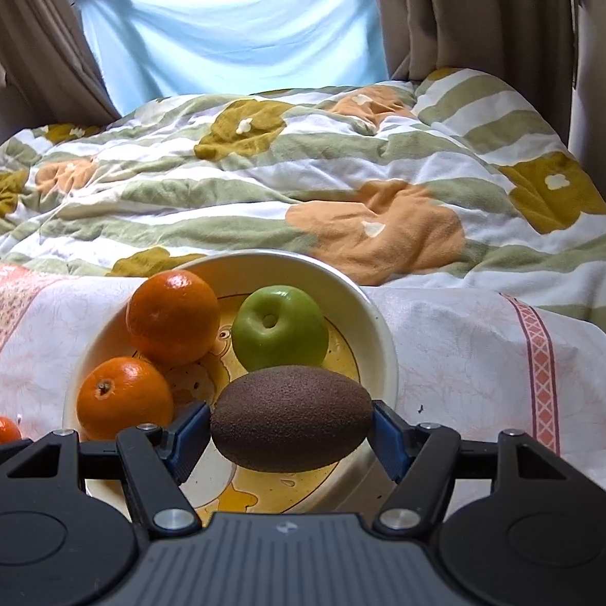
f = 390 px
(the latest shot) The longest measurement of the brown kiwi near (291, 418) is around 0.05 metres.
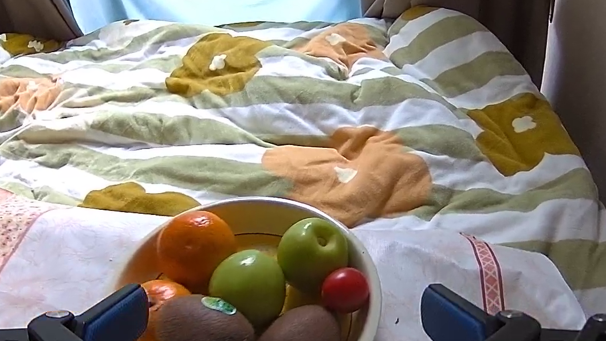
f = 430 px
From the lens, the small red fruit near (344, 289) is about 0.28 metres away.
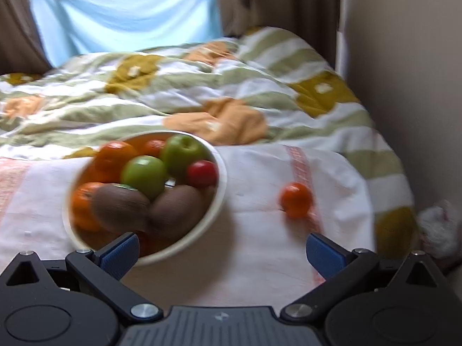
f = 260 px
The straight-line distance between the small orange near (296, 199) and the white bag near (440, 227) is 0.55 metres.
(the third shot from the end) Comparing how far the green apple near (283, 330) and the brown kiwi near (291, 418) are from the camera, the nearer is the brown kiwi.
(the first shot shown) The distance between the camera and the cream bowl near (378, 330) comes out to 0.20 metres.
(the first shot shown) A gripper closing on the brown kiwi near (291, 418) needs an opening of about 0.04 metres.
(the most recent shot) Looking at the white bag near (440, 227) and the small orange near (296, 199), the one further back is the white bag.
